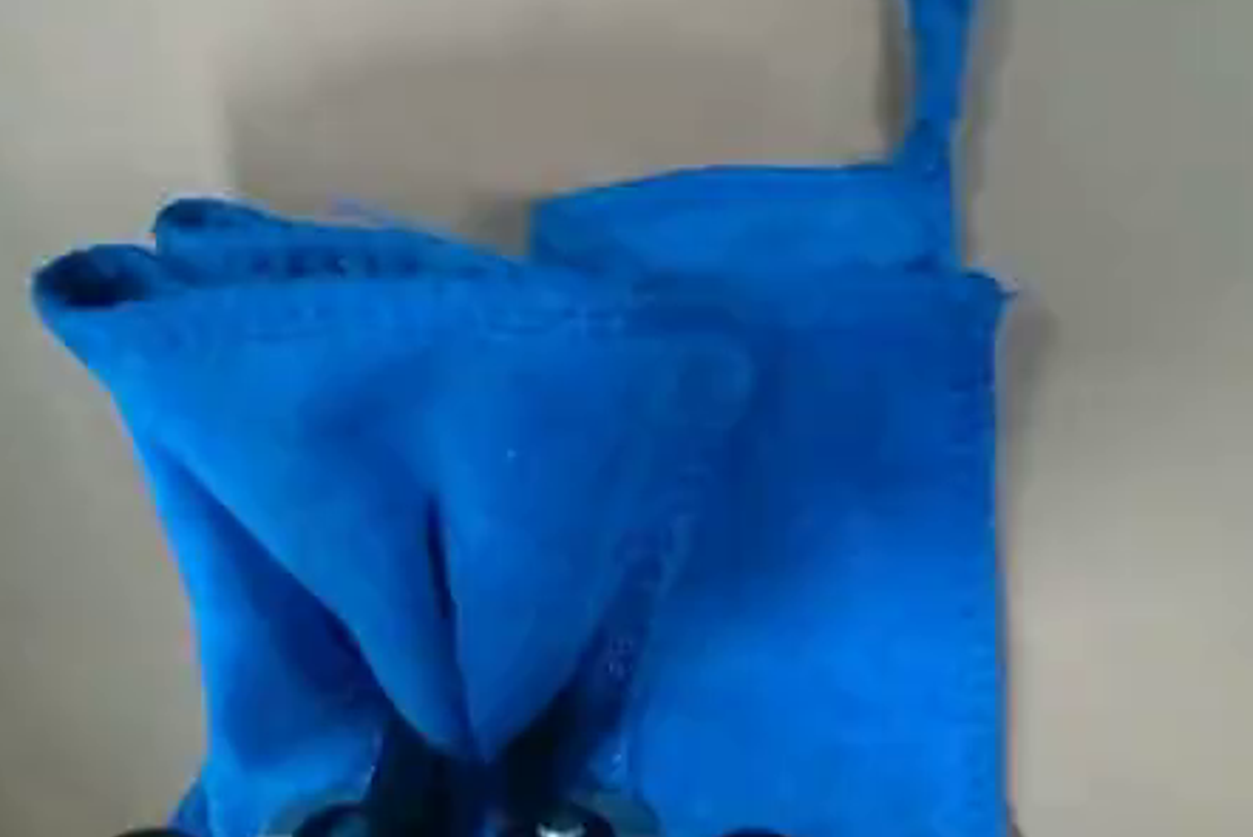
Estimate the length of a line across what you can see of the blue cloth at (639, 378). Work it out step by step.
Actual size ~ 11.1 cm
Opposite edges: (107, 388), (992, 372)
Apparent size = sqrt((992 - 107)**2 + (388 - 372)**2) = 885 px
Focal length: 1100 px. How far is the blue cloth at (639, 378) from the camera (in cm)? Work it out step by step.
Distance from the camera = focal length * actual size / apparent size = 1100 * 11.1 / 885 = 13.8 cm
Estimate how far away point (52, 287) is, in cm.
12.9
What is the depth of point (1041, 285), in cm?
14.5
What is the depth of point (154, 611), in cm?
18.6
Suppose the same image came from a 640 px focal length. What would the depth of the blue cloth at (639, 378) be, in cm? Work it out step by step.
Distance from the camera = focal length * actual size / apparent size = 640 * 11.1 / 885 = 8.0 cm
